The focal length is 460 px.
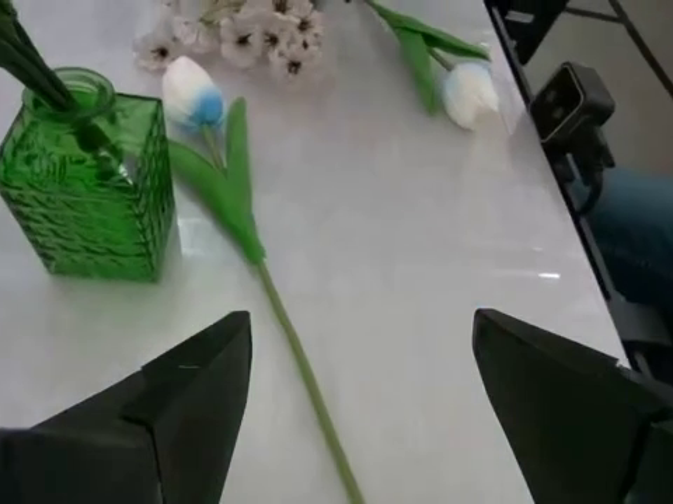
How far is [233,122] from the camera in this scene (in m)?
0.28

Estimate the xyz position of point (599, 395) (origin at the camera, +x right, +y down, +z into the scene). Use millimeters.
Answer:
(38, 21, 66)

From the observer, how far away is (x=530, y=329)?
9.1 centimetres

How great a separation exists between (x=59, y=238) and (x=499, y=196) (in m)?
0.27

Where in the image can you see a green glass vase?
(83, 174)

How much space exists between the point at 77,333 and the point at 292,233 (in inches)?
4.72

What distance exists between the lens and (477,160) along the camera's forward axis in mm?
334

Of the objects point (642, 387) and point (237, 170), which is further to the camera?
point (237, 170)

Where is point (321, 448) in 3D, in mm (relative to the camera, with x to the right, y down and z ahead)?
(-7, 88, 201)

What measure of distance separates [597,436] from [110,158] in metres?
0.17

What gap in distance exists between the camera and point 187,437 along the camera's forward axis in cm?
6.9

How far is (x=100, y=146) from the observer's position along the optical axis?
169mm

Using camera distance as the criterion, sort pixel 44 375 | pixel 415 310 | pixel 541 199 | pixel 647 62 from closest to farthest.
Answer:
pixel 44 375, pixel 415 310, pixel 541 199, pixel 647 62

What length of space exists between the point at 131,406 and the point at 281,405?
0.507ft

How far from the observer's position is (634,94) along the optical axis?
2305mm

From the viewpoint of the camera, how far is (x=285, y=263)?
24.8cm

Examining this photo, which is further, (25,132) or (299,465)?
(299,465)

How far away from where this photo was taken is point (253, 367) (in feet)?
0.70
